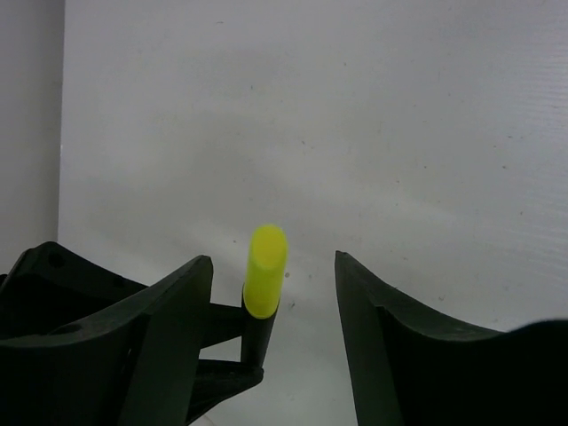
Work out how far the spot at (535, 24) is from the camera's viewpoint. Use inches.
7.4 inches
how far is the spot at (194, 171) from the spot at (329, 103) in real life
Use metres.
0.176 metres
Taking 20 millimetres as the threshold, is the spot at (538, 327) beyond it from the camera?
yes
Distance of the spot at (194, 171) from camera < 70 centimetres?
yes
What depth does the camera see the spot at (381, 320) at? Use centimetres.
7.9 centimetres
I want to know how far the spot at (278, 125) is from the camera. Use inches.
12.0 inches
